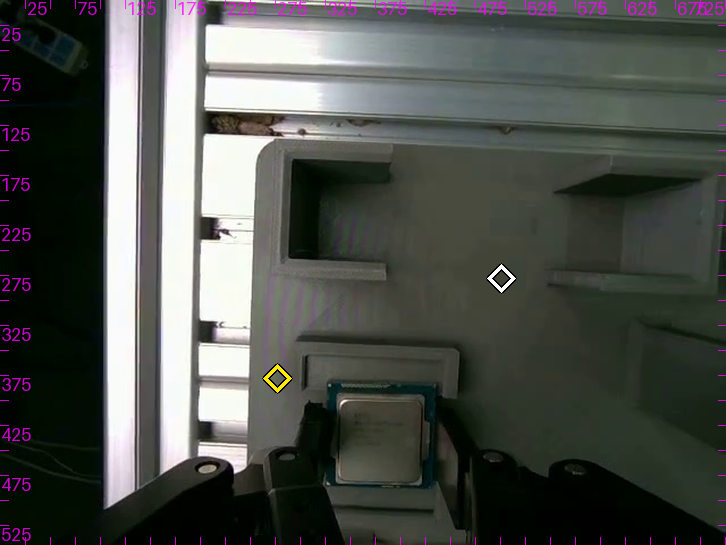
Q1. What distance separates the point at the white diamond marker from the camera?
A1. 165 mm

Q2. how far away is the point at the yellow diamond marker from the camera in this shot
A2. 168 mm

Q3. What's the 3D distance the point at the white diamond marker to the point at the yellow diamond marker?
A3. 91 mm

